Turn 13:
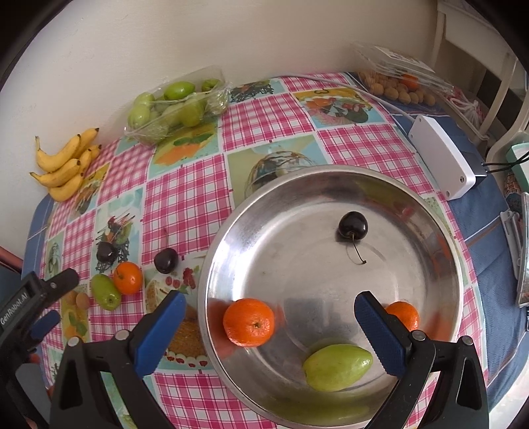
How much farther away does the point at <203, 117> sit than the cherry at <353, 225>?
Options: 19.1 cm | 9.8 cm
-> 9.8 cm
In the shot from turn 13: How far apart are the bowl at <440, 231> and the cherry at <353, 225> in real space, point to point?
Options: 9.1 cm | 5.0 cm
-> 9.1 cm
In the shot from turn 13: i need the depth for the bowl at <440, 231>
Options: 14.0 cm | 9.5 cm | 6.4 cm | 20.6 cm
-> 14.0 cm
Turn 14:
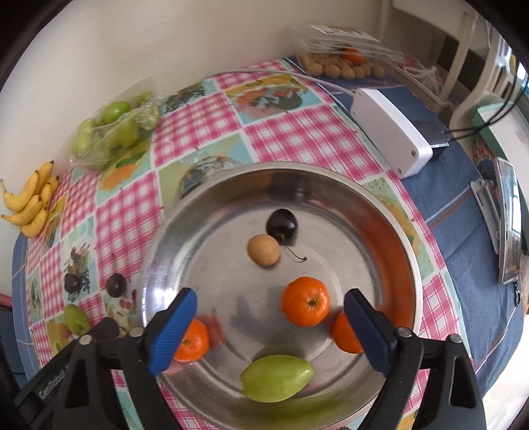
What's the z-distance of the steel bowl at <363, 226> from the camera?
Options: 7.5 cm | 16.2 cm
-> 16.2 cm
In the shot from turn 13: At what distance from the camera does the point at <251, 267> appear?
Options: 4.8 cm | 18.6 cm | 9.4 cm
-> 18.6 cm
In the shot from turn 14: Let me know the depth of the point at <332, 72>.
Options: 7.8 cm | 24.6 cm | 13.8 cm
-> 24.6 cm
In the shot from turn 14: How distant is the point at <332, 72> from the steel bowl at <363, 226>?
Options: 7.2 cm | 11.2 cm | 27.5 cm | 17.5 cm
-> 27.5 cm
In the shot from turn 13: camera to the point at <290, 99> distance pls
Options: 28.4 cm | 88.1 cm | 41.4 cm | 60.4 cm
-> 28.4 cm
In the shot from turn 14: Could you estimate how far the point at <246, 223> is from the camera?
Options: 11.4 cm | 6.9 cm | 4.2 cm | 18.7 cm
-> 18.7 cm
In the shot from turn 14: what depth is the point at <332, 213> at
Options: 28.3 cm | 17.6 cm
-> 17.6 cm
